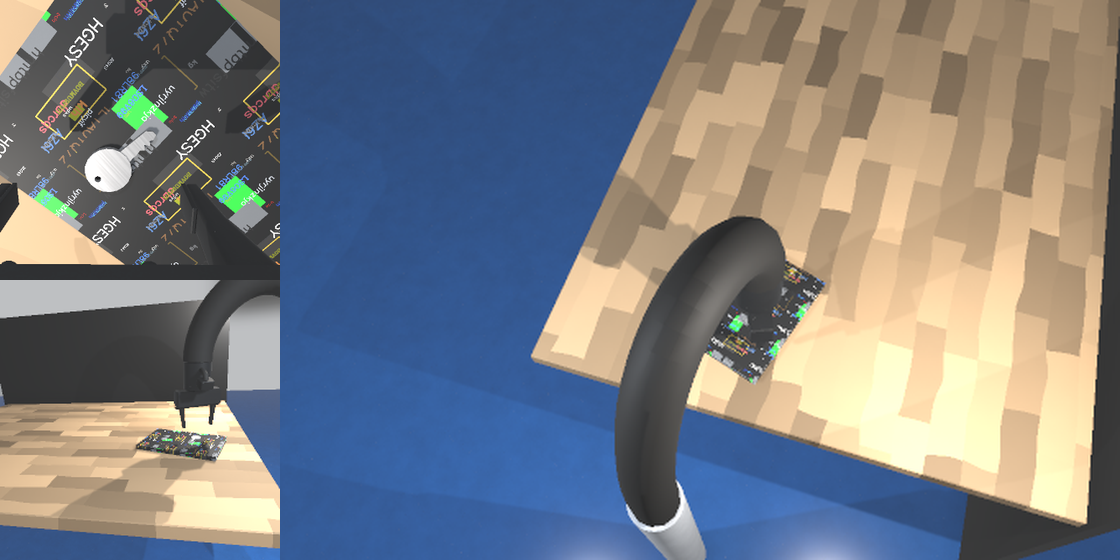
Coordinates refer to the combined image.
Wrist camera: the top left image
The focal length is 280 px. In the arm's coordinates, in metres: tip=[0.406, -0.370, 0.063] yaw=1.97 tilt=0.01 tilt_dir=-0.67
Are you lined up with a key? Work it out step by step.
Key: at (115, 163)
Spot straight below the gripper: (104, 164)
Offset right in the image ≈ 0.007 m
Offset up in the image ≈ 0.000 m
Image right, in the arm's axes = (cos(yaw), sin(yaw)) = (cos(1.97), sin(1.97)) = (-0.389, 0.921)
Image up, in the arm's axes = (-sin(yaw), cos(yaw)) = (-0.921, -0.389)
Move = offset right × image right + offset up × image up = 0.007 × (-0.389, 0.921) + 0.000 × (-0.921, -0.389) = (-0.003, 0.006) m
Target = tip + move = (0.406, -0.370) + (-0.003, 0.006) = (0.403, -0.364) m
Distance to move = √((-0.003)² + 0.006²) = 0.007 m
Lined up (within 0.02 m)? 0.007 < 0.02, so yes
